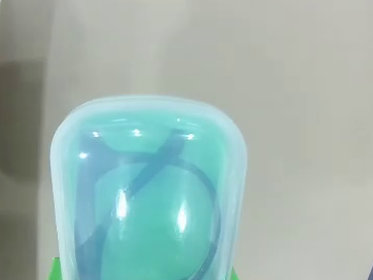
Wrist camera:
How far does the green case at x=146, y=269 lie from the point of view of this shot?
I'd say 11.1 centimetres.
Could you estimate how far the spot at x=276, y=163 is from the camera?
It's about 29.7 centimetres away.
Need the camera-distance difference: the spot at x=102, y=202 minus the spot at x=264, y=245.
Something like -20.1 centimetres.
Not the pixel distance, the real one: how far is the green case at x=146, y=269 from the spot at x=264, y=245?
Looks like 22.0 centimetres.
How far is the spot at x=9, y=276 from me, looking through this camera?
Estimated at 28.8 centimetres.
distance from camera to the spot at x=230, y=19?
Around 27.3 centimetres.
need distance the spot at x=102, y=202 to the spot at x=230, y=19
Looks like 20.7 centimetres.
